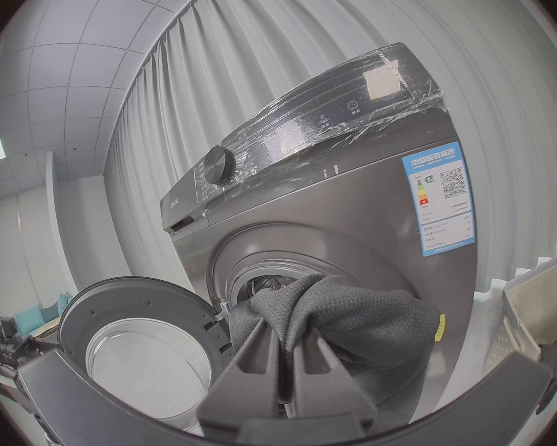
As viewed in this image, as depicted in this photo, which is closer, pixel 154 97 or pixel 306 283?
pixel 306 283

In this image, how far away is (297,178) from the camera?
195 mm

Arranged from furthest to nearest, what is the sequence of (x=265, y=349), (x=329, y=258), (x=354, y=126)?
(x=329, y=258)
(x=354, y=126)
(x=265, y=349)

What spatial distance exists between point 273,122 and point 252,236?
17.4 centimetres

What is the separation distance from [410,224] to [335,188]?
0.091 metres

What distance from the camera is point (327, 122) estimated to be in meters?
0.155

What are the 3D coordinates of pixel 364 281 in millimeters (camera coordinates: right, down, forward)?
(112, 78, 196)

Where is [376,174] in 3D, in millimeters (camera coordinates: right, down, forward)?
(101, -50, 152)

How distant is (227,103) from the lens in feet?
2.658

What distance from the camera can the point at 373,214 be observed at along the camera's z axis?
0.165 m

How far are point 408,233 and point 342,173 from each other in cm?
9.8

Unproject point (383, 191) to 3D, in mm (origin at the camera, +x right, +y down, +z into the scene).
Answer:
(109, -33, 153)

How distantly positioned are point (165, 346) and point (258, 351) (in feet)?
1.315

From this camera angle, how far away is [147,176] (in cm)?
140.9

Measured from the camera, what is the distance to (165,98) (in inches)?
40.07

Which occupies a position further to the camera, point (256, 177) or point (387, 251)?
point (256, 177)

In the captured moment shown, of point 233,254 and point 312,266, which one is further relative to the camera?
point 233,254

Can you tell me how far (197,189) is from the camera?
0.949ft

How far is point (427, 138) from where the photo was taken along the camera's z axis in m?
0.116

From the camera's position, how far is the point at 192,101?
902 mm

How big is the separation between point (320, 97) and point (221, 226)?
24.4 centimetres

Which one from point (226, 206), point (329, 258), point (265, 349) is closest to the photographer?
point (265, 349)

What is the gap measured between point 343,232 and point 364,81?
0.563 feet
